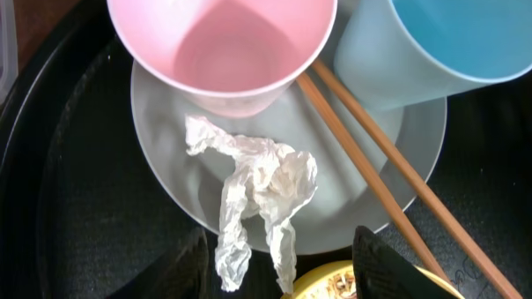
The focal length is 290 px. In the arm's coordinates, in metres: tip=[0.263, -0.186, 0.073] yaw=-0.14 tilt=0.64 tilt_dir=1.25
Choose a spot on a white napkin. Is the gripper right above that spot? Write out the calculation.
White napkin: pixel (269, 187)
Going straight down, the gripper lands at: (268, 227)
Gap right in the image ≈ 0.000 m
Gap up in the image ≈ 0.019 m
Image right, in the arm's axes = (cos(yaw), sin(yaw)) = (cos(-0.14), sin(-0.14)) = (0.990, -0.140)
Image up, in the arm's axes = (-sin(yaw), cos(yaw)) = (0.140, 0.990)
Move = gap right · image right + gap up · image up = 0.000 · (0.990, -0.140) + 0.019 · (0.140, 0.990) = (0.003, 0.019) m
New position = tip + move = (0.263, -0.186) + (0.003, 0.019) = (0.266, -0.167) m
Distance to move = √(0.003² + 0.019²) = 0.019 m
Lined up (within 0.02 m)? 0.019 < 0.02, so yes
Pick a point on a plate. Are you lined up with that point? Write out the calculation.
Plate: pixel (343, 207)
Going straight down, the gripper lands at: (268, 227)
Gap right in the image ≈ 0.051 m
Gap up in the image ≈ 0.007 m
Image right, in the arm's axes = (cos(yaw), sin(yaw)) = (cos(-0.14), sin(-0.14)) = (0.990, -0.140)
Image up, in the arm's axes = (-sin(yaw), cos(yaw)) = (0.140, 0.990)
Move = gap right · image right + gap up · image up = 0.051 · (0.990, -0.140) + 0.007 · (0.140, 0.990) = (0.051, 0.000) m
New position = tip + move = (0.263, -0.186) + (0.051, 0.000) = (0.314, -0.186) m
Distance to move = √(0.051² + 0.000²) = 0.051 m
Lined up (within 0.02 m)? 0.051 ≥ 0.02, so no
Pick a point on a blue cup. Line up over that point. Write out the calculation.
Blue cup: pixel (472, 24)
Going straight down, the gripper lands at: (268, 227)
Gap right in the image ≈ 0.104 m
Gap up in the image ≈ 0.103 m
Image right, in the arm's axes = (cos(yaw), sin(yaw)) = (cos(-0.14), sin(-0.14)) = (0.990, -0.140)
Image up, in the arm's axes = (-sin(yaw), cos(yaw)) = (0.140, 0.990)
Move = gap right · image right + gap up · image up = 0.104 · (0.990, -0.140) + 0.103 · (0.140, 0.990) = (0.117, 0.087) m
New position = tip + move = (0.263, -0.186) + (0.117, 0.087) = (0.380, -0.099) m
Distance to move = √(0.117² + 0.087²) = 0.146 m
Lined up before the move (within 0.02 m)? 0.146 ≥ 0.02, so no
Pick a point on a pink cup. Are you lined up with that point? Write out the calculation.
Pink cup: pixel (225, 38)
Going straight down, the gripper lands at: (268, 227)
Gap right in the image ≈ -0.026 m
Gap up in the image ≈ 0.111 m
Image right, in the arm's axes = (cos(yaw), sin(yaw)) = (cos(-0.14), sin(-0.14)) = (0.990, -0.140)
Image up, in the arm's axes = (-sin(yaw), cos(yaw)) = (0.140, 0.990)
Move = gap right · image right + gap up · image up = -0.026 · (0.990, -0.140) + 0.111 · (0.140, 0.990) = (-0.010, 0.114) m
New position = tip + move = (0.263, -0.186) + (-0.010, 0.114) = (0.253, -0.072) m
Distance to move = √((-0.010)² + 0.114²) = 0.114 m
Lined up (within 0.02 m)? 0.114 ≥ 0.02, so no
